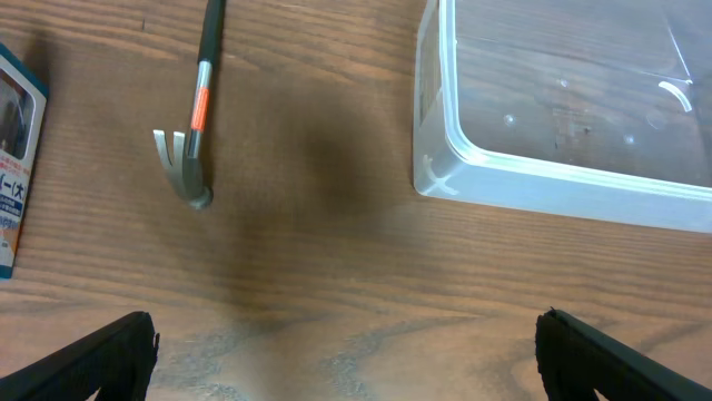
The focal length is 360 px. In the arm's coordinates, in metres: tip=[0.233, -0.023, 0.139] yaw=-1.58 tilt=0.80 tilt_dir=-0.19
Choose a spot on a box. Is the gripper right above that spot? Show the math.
Box: pixel (562, 123)
Spot straight below the gripper: (314, 324)
Offset right in the image ≈ 0.212 m
Offset up in the image ≈ 0.172 m
Image right, in the arm's axes = (cos(yaw), sin(yaw)) = (cos(-1.58), sin(-1.58)) = (-0.009, -1.000)
Image up, in the arm's axes = (-sin(yaw), cos(yaw)) = (1.000, -0.009)
Move = offset right × image right + offset up × image up = 0.212 × (-0.009, -1.000) + 0.172 × (1.000, -0.009) = (0.170, -0.214) m
Goal = tip + move = (0.233, -0.023) + (0.170, -0.214) = (0.403, -0.237) m
Length of the move = √(0.170² + (-0.214)²) = 0.273 m
Lined up (within 0.02 m)? 0.273 ≥ 0.02, so no
